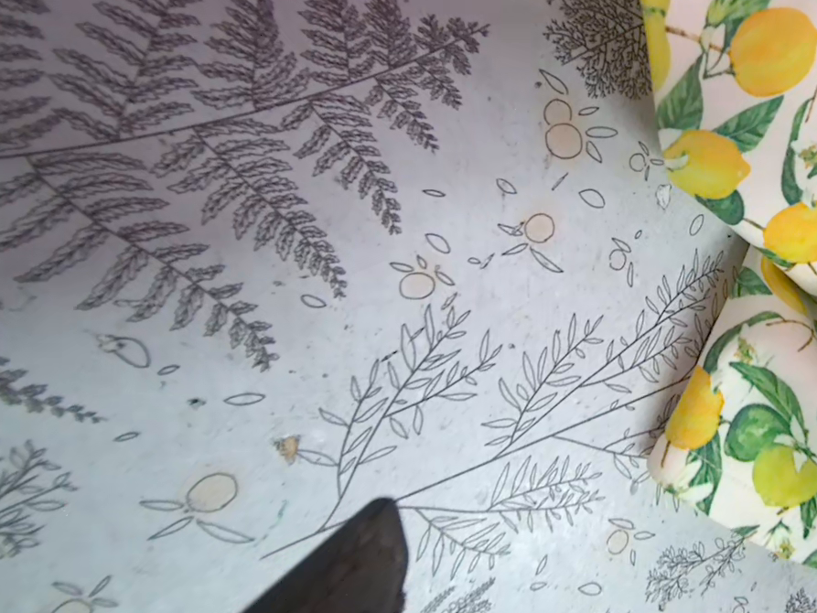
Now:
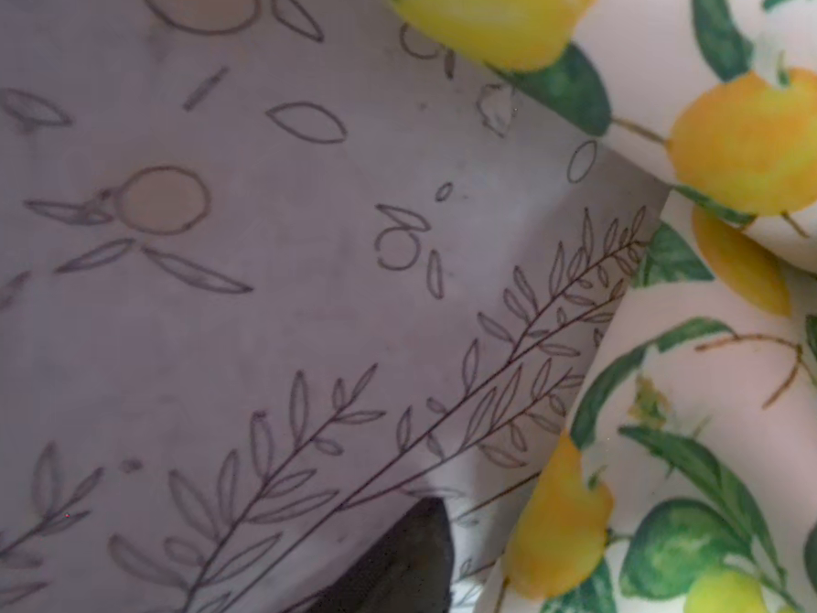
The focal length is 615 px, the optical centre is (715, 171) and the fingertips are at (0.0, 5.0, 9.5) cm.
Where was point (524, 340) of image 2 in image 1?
[663, 314]
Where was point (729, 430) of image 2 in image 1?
[782, 363]
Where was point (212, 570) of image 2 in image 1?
[530, 404]
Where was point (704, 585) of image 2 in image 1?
[763, 456]
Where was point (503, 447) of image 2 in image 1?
[649, 370]
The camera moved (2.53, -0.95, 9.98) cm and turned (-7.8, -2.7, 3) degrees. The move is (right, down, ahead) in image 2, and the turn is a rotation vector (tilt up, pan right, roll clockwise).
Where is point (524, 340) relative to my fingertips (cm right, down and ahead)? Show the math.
Same point in image 1: (663, 314)
Lens distortion: small
Without the rotation = (663, 314) rotated by (7.8, 2.7, -3) degrees = (698, 229)
Parallax in x = 698 - 524 = 174 px
Pixels from centre = 698 - 715 = -17 px
Depth = (focal length * move right - pixels from centre * move ahead) / parallax = (615 * 2.53 - (-17) * 9.98) / 174 = (1555.95 - (-169.66)) / 174 = 1725.61 / 174 = 9.9 cm
Right of the camera = (x - centre x) * depth / focal length = (524 - 715) * 9.9 / 615 = -3.1 cm
Down from the camera = (y - centre y) * depth / focal length = (340 - 171) * 9.9 / 615 = 2.7 cm
From the fingertips = (right, down, depth) - fingertips = (-3.1, 2.7, 9.9) - (0.0, 5.0, 9.5) = (-3.1, -2.3, 0.4) cm
Between the fingers? no
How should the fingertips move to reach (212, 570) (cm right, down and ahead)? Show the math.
Same point in image 1: (530, 404)
Lens distortion: small
Without the rotation = (530, 404) rotated by (7.8, 2.7, -3) degrees = (578, 318)
Parallax in x = 578 - 212 = 366 px
Pixels from centre = 578 - 715 = -137 px
Depth = (focal length * move right - pixels from centre * move ahead) / parallax = (615 * 2.53 - (-137) * 9.98) / 366 = (1555.95 - (-1367.26)) / 366 = 2923.21 / 366 = 8.0 cm
Right of the camera ~ -6.6 cm
Down from the camera ~ 4.9 cm
From the fingertips = (right, down, depth) - fingertips = (-6.6, 4.9, 8.0) - (0.0, 5.0, 9.5) = (-6.6, -0.1, -1.5) cm
Between the fingers? no
